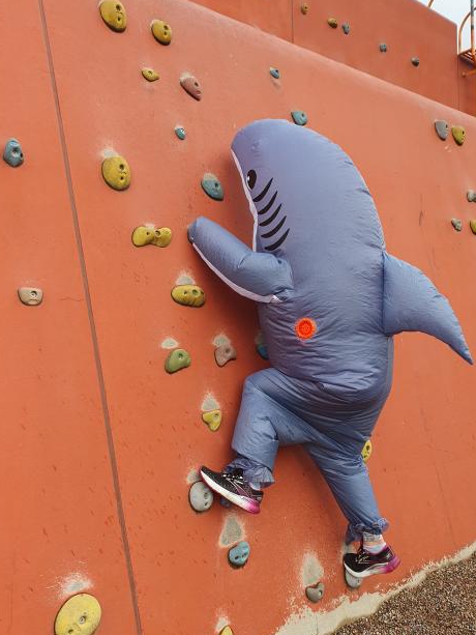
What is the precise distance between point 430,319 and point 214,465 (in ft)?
2.68

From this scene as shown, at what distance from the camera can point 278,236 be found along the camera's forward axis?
76.5 inches

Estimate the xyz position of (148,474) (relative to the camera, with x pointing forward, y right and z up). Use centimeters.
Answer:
(175, -26, -46)

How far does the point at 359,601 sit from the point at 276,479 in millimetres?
565

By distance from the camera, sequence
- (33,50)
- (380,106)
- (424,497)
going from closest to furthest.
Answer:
(33,50) < (424,497) < (380,106)

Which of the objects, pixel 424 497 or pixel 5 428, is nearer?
pixel 5 428

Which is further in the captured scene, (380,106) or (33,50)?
(380,106)

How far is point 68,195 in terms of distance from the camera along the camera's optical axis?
5.93ft

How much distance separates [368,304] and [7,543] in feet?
4.03

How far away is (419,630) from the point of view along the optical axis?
2063 mm

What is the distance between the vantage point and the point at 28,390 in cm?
161

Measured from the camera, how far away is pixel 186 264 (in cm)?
201

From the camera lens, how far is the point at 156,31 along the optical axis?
218 centimetres

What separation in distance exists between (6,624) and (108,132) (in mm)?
1436

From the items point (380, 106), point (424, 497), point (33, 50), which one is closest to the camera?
point (33, 50)

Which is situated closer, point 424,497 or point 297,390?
point 297,390

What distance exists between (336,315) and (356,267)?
0.17m

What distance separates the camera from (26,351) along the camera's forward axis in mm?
1631

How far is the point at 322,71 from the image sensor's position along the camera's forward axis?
276cm

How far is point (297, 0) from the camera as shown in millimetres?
3530

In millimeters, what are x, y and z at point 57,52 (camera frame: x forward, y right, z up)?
(1907, -573, 840)

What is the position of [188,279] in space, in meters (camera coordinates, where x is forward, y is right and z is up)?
(2.00, -0.16, 0.13)

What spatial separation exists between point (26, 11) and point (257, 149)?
831 mm
